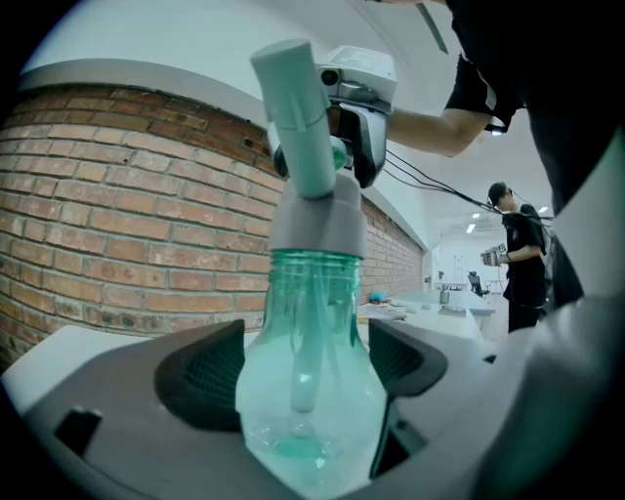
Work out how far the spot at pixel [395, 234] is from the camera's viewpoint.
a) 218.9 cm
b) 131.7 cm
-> b) 131.7 cm
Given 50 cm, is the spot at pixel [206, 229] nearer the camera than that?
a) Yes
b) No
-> a) Yes
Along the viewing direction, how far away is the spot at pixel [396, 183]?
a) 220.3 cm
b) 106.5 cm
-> b) 106.5 cm
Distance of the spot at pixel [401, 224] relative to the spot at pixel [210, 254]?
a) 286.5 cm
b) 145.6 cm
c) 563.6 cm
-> b) 145.6 cm
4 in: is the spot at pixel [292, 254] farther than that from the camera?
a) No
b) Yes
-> a) No
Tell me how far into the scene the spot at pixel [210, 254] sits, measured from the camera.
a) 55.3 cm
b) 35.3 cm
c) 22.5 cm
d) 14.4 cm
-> b) 35.3 cm
